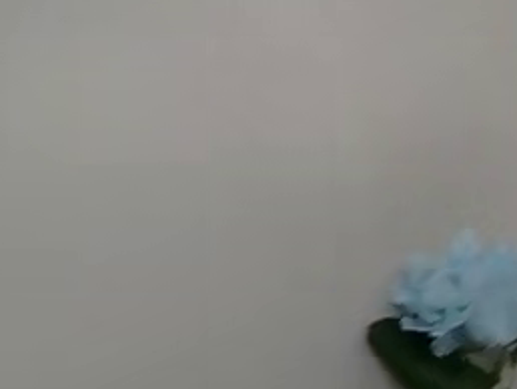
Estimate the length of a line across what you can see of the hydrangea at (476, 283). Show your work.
Real span ≈ 8.6 cm
Opposite edges: (453, 239), (509, 345)
Span in the image = sqrt((509 - 453)^2 + (345 - 239)^2) = 120 px
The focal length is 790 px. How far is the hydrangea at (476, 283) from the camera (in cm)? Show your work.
Distance from the camera = focal length * real span / span in the image = 790 * 8.6 / 120 = 56.6 cm
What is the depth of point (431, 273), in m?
0.56
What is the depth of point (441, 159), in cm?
63.9
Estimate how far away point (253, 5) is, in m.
0.56
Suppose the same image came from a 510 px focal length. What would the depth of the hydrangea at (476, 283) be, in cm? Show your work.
Distance from the camera = focal length * real span / span in the image = 510 * 8.6 / 120 = 36.5 cm
